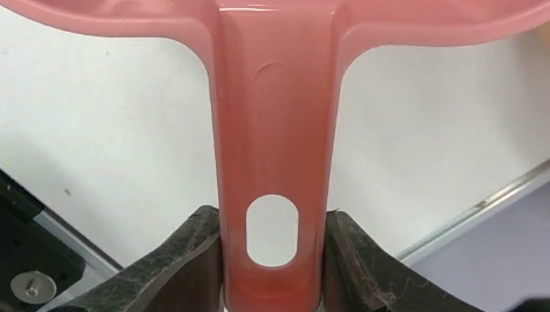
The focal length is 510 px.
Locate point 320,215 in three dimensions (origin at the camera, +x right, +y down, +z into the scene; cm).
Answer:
(1.1, 1.4, 11.7)

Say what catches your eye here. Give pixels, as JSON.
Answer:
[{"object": "handle", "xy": [270, 196]}]

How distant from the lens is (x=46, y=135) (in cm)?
31.2

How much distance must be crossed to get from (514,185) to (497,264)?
0.217ft

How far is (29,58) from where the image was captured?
29.0cm

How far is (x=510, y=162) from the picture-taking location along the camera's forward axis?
356mm

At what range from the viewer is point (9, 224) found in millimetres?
331

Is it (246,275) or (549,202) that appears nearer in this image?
(246,275)

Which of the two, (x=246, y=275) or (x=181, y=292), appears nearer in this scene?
(x=181, y=292)

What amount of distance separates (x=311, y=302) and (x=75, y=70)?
0.226 meters

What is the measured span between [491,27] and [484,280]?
1.122ft

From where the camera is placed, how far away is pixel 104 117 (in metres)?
0.311

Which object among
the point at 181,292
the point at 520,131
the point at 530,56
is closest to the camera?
the point at 181,292

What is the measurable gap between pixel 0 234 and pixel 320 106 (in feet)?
0.985

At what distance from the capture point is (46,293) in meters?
0.361

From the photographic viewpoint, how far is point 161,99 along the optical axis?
309mm

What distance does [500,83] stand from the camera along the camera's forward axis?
326mm

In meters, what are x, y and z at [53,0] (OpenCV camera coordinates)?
(-0.042, -0.029, 0.097)
